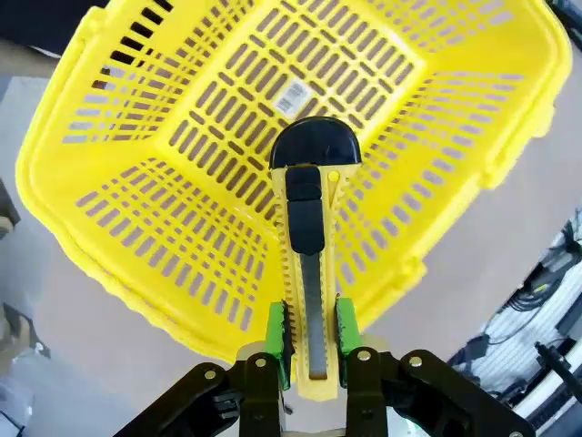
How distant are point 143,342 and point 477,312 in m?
0.518

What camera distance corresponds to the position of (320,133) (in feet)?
0.376

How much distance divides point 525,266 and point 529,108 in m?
0.357

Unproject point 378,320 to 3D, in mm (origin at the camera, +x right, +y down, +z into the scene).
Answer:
(125, 139, 436)

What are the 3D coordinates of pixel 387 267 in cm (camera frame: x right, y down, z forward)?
(6.4, 3.0, 20.8)

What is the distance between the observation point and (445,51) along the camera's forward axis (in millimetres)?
279

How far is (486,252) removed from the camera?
409 mm

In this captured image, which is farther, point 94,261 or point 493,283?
point 493,283

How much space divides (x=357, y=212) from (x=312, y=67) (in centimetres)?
16.8

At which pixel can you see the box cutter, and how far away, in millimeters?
(309, 209), 118 millimeters

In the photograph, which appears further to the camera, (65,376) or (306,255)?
(65,376)

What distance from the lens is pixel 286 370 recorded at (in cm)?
10.6

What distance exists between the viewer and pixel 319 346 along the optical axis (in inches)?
5.42

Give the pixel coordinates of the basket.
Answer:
(172, 181)

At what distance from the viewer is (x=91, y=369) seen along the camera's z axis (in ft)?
1.543

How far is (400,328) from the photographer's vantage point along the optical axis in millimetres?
443

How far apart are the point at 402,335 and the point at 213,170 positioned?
0.349 metres

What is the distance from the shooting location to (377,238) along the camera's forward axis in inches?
9.24

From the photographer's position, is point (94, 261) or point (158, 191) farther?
point (158, 191)
